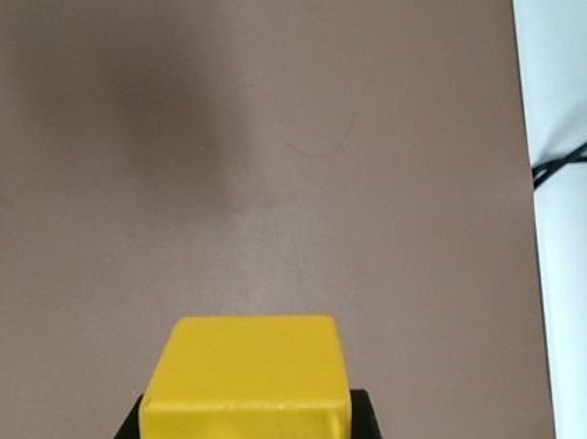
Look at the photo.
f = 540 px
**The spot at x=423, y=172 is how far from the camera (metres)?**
Maybe 0.42 metres.

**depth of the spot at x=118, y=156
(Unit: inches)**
I'd estimate 15 inches.

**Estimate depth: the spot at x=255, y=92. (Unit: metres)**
Around 0.39 metres.

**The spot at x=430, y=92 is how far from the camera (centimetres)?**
Roughly 41 centimetres from the viewpoint.

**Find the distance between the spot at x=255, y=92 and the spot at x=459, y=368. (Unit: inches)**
Roughly 11 inches in a straight line.

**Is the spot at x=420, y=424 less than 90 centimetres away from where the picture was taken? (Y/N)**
Y.

